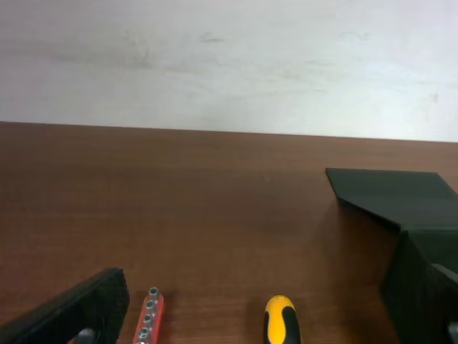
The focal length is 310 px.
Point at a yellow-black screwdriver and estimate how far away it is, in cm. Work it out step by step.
Location: (281, 329)
Edge pixels: (264, 319), (297, 319)
Span in pixels = 297 - 264 = 33 px
Real span: about 2.6 cm
Depth = focal length * real span / span in pixels = 310 * 2.6 / 33 = 24.4 cm
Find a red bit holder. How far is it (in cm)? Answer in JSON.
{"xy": [153, 310], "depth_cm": 25.1}
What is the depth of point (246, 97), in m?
0.598
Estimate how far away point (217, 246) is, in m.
0.348
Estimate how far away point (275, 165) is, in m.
0.523
